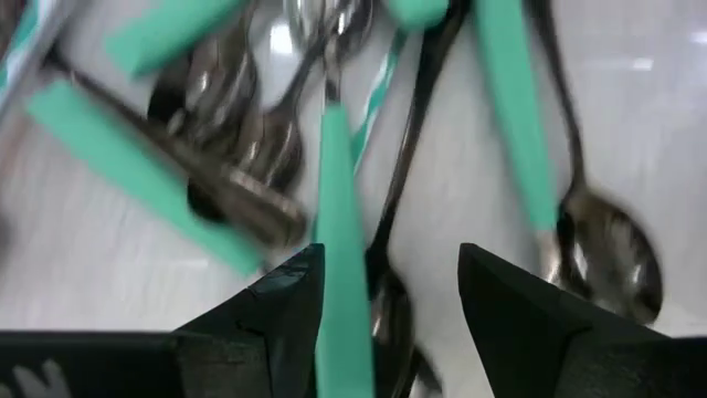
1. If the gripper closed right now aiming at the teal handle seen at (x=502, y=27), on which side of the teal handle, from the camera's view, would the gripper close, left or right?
Left
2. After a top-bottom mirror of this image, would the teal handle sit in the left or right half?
Right
